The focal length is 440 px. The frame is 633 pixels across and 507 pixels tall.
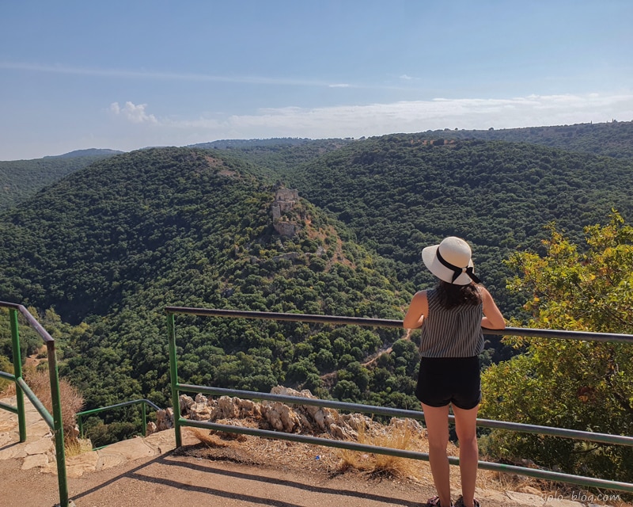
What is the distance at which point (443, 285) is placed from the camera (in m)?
2.04

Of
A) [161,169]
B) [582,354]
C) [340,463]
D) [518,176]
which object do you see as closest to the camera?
[340,463]

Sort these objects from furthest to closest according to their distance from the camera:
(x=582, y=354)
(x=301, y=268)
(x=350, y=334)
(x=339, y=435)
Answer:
(x=301, y=268) → (x=350, y=334) → (x=582, y=354) → (x=339, y=435)

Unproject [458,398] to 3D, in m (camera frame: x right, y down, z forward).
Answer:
(0.64, 0.66, 2.01)

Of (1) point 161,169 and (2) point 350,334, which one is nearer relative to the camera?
(2) point 350,334

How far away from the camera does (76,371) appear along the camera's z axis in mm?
24109

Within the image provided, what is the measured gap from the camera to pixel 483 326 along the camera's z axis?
7.33 feet

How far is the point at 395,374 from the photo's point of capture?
23.1 m

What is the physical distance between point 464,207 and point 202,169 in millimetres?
35209

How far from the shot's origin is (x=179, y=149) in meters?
70.7

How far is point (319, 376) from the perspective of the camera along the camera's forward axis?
2242cm

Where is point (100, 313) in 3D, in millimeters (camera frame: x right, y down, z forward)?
(-18985, 5241, 38875)

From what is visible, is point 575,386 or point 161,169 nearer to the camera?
point 575,386

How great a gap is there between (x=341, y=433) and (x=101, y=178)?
219ft

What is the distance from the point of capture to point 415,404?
1944cm

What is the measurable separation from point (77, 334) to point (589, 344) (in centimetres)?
3533

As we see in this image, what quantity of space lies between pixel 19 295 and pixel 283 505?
1872 inches

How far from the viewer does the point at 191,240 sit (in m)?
44.6

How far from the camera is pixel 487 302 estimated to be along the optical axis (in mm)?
2082

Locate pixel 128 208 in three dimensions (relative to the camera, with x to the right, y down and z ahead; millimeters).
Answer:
(-23377, -5561, 55125)

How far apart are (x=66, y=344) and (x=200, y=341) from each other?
13989 mm

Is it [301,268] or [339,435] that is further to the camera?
[301,268]

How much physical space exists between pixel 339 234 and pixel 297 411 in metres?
41.4
